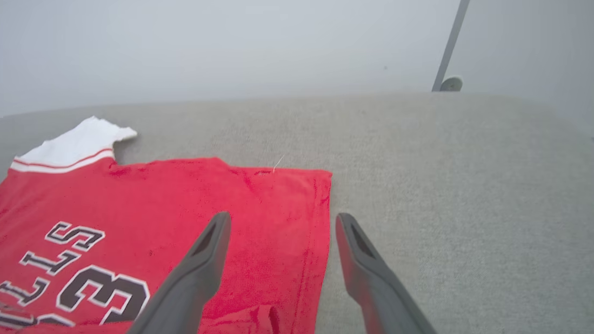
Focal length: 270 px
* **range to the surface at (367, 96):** 16 inches
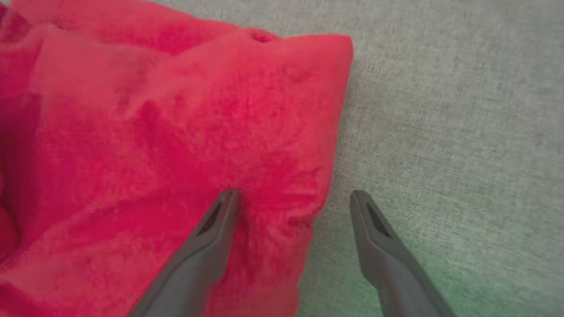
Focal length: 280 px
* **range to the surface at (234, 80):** 4 inches
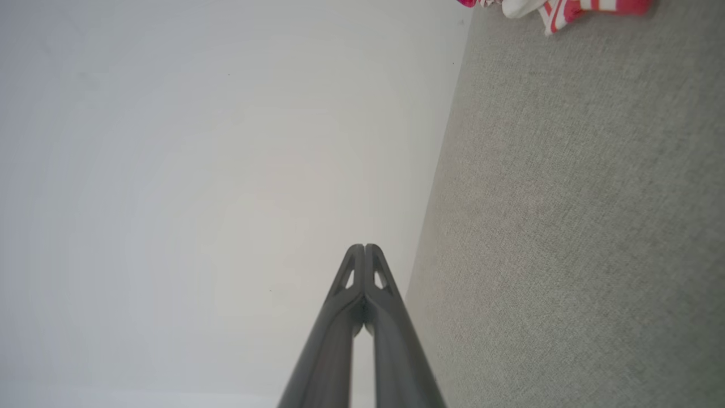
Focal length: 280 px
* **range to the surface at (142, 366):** 31 inches
